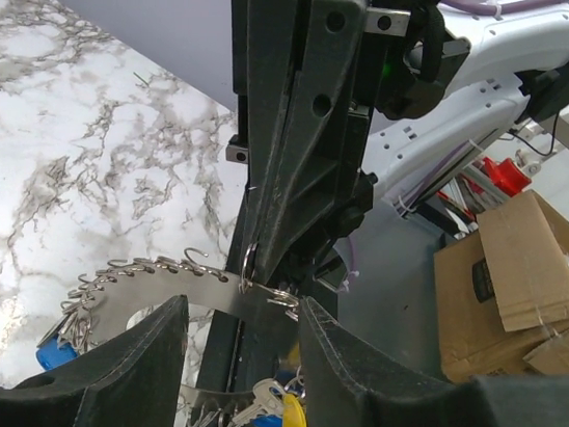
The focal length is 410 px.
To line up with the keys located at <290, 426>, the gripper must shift right.
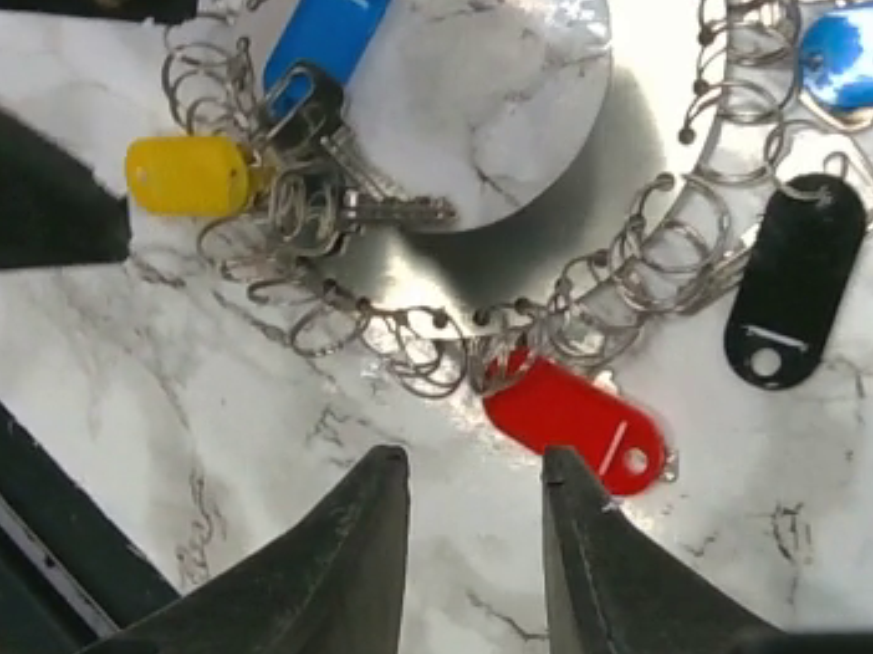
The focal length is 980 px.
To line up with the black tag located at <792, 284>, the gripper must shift right.
